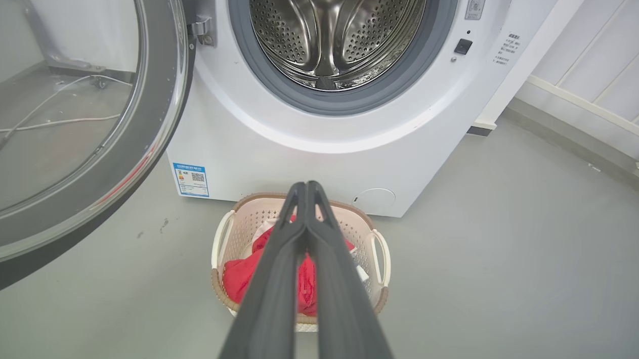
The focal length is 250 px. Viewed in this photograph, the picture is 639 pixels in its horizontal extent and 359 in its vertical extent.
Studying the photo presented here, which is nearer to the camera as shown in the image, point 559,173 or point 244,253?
point 244,253

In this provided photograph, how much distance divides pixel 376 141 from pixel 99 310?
62.4 centimetres

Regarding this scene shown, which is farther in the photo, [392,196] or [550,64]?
[550,64]

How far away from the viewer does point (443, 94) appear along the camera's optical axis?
45.6cm

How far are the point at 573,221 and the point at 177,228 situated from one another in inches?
52.62

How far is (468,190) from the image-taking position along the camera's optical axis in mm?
911

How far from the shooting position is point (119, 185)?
0.25m

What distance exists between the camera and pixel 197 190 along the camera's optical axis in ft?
1.98

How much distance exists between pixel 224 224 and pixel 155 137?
0.21 metres

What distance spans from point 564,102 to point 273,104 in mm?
1843

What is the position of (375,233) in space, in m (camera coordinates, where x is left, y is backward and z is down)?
(-0.111, -0.504, 0.110)

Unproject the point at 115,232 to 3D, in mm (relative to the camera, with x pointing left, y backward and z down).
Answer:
(469, -556, 122)

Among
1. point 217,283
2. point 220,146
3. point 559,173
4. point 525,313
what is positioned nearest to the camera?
point 217,283

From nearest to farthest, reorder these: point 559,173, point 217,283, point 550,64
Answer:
1. point 217,283
2. point 559,173
3. point 550,64

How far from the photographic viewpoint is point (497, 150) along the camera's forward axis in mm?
1158

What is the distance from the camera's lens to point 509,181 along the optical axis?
1004 mm

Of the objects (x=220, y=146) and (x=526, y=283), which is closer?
(x=220, y=146)

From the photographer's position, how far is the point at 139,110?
282 mm

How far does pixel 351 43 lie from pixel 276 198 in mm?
537

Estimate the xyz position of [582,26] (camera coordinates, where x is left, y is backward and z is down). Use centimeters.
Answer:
(-138.1, -119.4, -80.7)

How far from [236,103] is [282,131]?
10.1cm

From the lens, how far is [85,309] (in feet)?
1.45

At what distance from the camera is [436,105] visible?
1.538 feet
